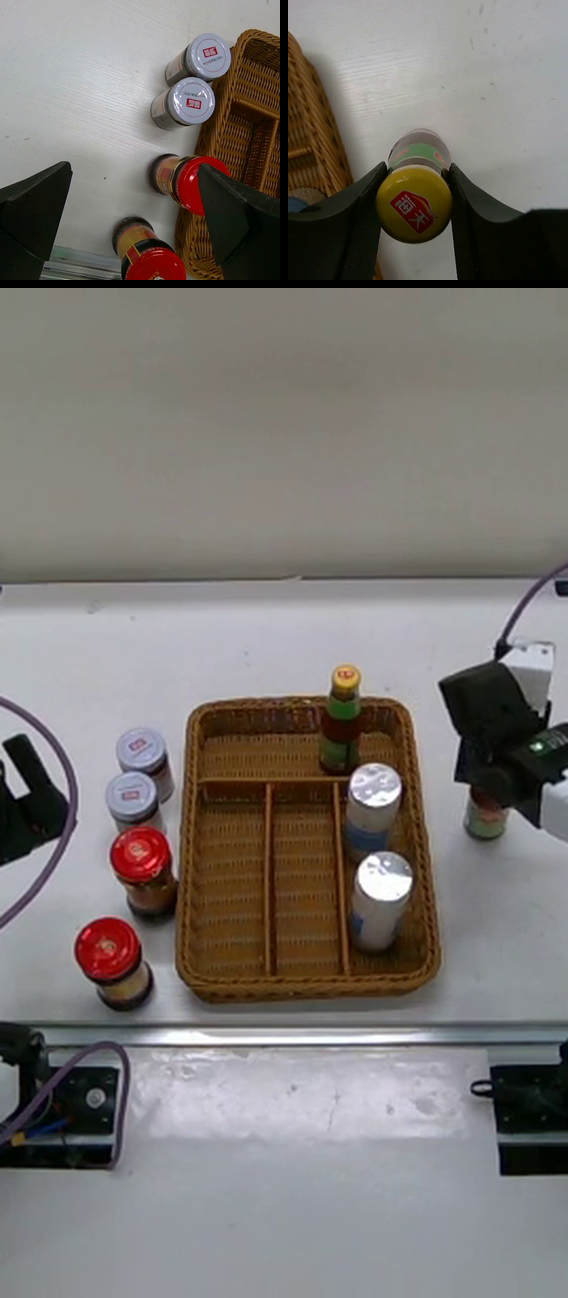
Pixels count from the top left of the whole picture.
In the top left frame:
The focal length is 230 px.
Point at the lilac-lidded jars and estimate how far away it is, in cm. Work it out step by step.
Position in the image: (190, 101)
Opposite edges: (173, 86), (193, 125)
Apparent span = √((193 - 173)² + (125 - 86)²) = 44 px
True span ≈ 5.5 cm
Depth = focal length · true span / apparent span = 230 · 5.5 / 44 = 28.8 cm
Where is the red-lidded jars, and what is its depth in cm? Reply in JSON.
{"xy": [151, 262], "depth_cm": 23.3}
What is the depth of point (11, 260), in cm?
8.5
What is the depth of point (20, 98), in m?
0.330
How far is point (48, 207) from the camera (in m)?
0.116
